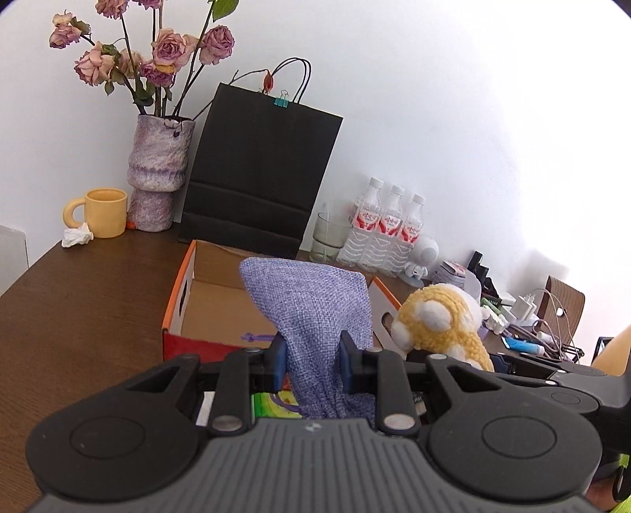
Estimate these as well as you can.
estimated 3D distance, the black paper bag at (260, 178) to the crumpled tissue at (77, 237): 38 cm
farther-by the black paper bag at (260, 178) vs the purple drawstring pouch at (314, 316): 40 cm
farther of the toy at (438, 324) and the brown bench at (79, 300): The brown bench
